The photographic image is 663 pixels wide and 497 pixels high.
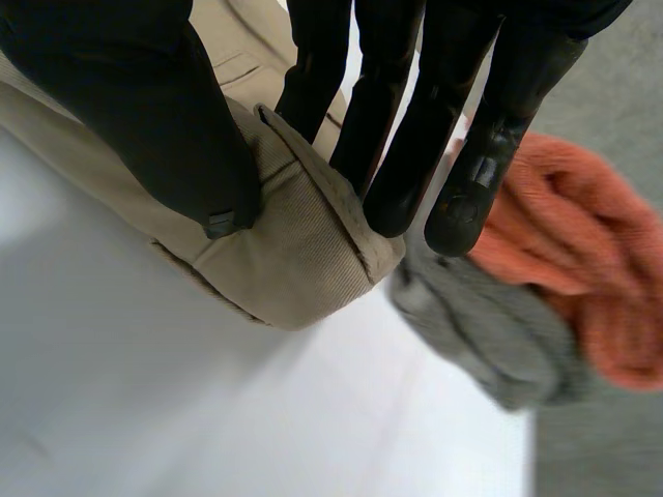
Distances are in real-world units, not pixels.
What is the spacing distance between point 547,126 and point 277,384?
0.587 m

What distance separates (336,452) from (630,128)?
604 millimetres

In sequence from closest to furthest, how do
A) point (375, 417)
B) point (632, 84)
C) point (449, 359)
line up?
point (375, 417) < point (449, 359) < point (632, 84)

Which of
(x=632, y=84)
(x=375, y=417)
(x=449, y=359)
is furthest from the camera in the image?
(x=632, y=84)

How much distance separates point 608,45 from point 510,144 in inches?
22.08

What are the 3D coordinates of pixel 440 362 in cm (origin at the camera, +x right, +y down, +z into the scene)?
(7.5, 7.8, 27.1)

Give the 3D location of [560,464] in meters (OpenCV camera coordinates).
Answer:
(0.518, 0.488, 0.898)

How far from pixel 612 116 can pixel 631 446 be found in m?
0.658

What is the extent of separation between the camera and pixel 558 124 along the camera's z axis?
58.8cm

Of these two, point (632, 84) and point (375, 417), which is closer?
point (375, 417)

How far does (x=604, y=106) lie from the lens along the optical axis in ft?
1.820

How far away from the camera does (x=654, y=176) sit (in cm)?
56.8

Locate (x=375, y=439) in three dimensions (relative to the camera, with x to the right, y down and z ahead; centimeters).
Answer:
(2.5, 10.3, 21.5)

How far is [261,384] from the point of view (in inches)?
7.15

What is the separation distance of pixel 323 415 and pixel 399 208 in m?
0.123

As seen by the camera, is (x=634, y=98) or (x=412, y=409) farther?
(x=634, y=98)

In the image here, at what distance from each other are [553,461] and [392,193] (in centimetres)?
104.7

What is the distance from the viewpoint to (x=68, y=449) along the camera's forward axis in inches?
5.02

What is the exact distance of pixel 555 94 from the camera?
0.572m

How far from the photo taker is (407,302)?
0.273 m

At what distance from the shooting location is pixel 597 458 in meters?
0.848

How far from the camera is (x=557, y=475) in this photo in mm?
920
